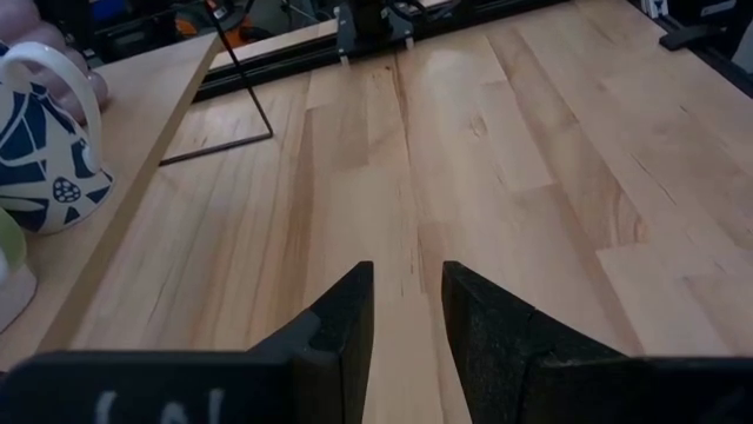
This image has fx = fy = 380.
Sideways adjustment for the handle @ (32, 52)? Round it.
8in left
Current distance from fingertips to the mug @ (55, 183)? Round it.
10in
i need the depth for the handle @ (32, 52)
Round it.
8in
